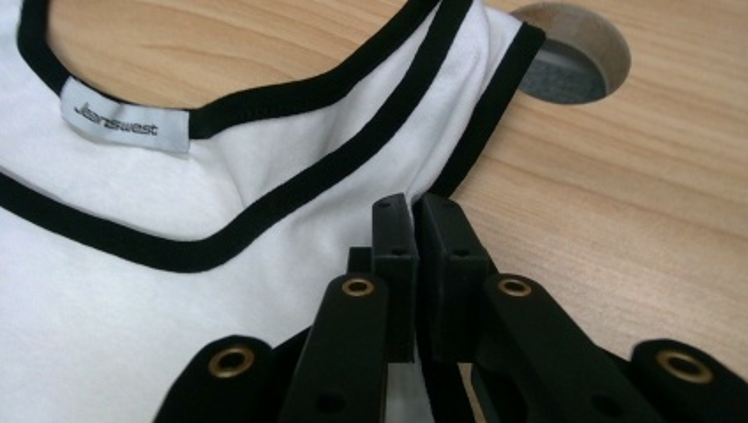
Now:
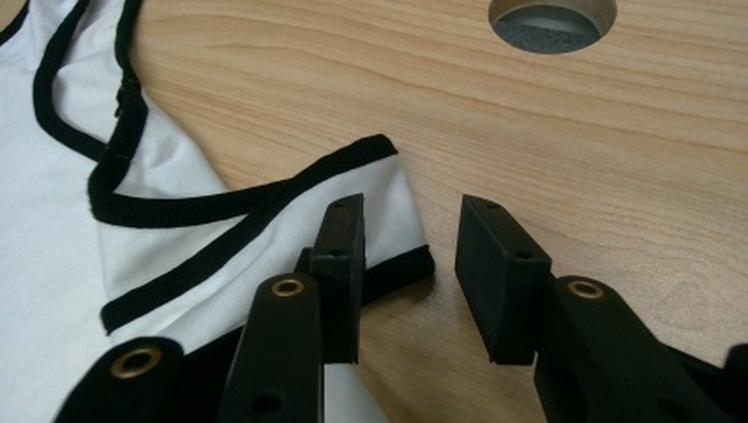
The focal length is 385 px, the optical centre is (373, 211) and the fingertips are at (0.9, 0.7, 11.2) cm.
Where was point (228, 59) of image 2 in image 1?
[170, 65]
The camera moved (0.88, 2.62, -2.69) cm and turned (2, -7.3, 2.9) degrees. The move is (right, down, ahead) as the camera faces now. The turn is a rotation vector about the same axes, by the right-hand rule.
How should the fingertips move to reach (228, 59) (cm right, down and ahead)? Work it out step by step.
In image 1: (170, 65)
Lens distortion: small
Without the rotation = (170, 65) rotated by (-2, 7.3, -2.9) degrees = (225, 96)
Parallax in y = 96 - 59 = 37 px
Pixels from centre = 96 - 211 = -115 px
Depth = (focal length * move down - pixels from centre * move ahead) / parallax = (385 * 2.62 - (-115) * (-2.69)) / 37 = (1008.7 - 309.35) / 37 = 699.35 / 37 = 18.9 cm
Right of the camera = (x - centre x) * depth / focal length = (228 - 373) * 18.9 / 385 = -7.1 cm
Down from the camera = (y - centre y) * depth / focal length = (59 - 211) * 18.9 / 385 = -7.5 cm
Offset = (right, down, depth) - fingertips = (-7.1, -7.5, 18.9) - (0.9, 0.7, 11.2) = (-8.0, -8.2, 7.7) cm
Between the fingers? no
